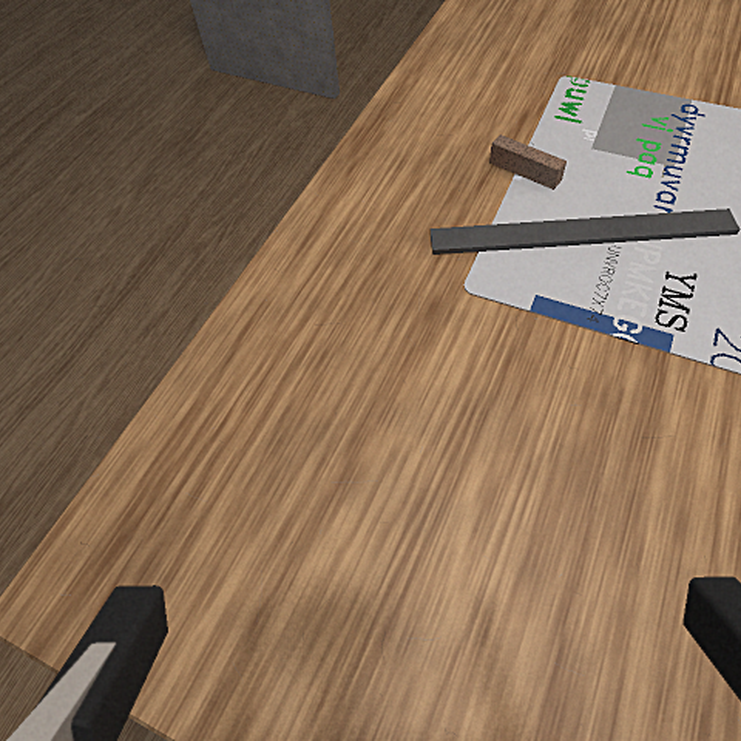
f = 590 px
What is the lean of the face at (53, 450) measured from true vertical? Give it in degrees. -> 90 degrees
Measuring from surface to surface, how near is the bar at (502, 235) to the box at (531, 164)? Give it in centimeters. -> 3.9 cm
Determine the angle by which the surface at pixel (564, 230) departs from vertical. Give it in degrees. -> 90 degrees
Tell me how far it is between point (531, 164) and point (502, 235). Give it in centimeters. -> 7.4 cm
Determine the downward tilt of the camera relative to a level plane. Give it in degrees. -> 57 degrees
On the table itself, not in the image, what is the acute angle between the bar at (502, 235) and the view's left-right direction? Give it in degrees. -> 2 degrees
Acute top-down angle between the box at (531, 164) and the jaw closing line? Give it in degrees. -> 38 degrees
